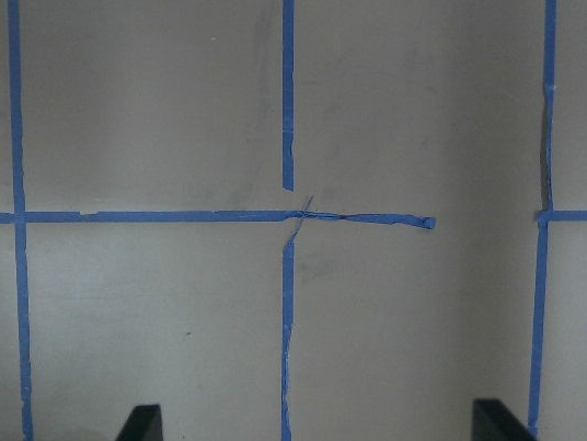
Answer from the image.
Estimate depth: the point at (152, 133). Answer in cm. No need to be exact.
I'd say 45 cm.
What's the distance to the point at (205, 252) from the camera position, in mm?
It's roughly 463 mm from the lens.
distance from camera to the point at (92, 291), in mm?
Somewhere near 458 mm.
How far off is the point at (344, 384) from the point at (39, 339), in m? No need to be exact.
approx 0.29 m
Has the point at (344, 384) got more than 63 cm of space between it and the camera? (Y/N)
N
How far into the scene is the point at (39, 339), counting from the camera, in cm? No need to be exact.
46 cm.
